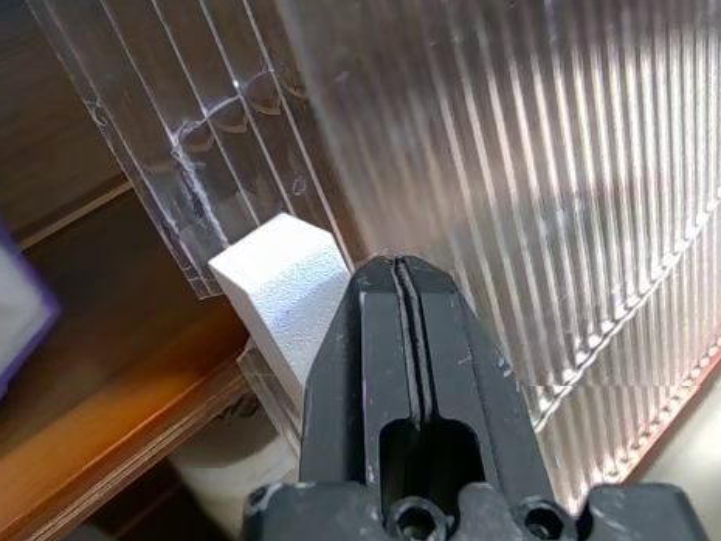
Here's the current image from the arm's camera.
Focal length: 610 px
Distance from the spot at pixel (695, 279) to the spot at pixel (686, 292)? I need it in mm. -> About 7 millimetres apart.
How far is the spot at pixel (714, 228) from me, looking through this camera? I need it in mm. -> About 249 millimetres.
From where the camera stands, is the spot at pixel (686, 292) or the spot at pixel (422, 371) closer? -> I'd say the spot at pixel (422, 371).
The spot at pixel (560, 518) or the spot at pixel (695, 279), which one's closer? -> The spot at pixel (560, 518), I think.
Is the spot at pixel (529, 501) or the spot at pixel (278, 366) the nearer one? -> The spot at pixel (529, 501).
Please determine how far apart the spot at pixel (714, 228) and the spot at pixel (422, 371) are. I need it in mm. -> They're about 222 millimetres apart.
Straight-line distance, the spot at pixel (529, 501) to the spot at pixel (278, 366)? I need it in mm. -> Best guess: 54 millimetres.
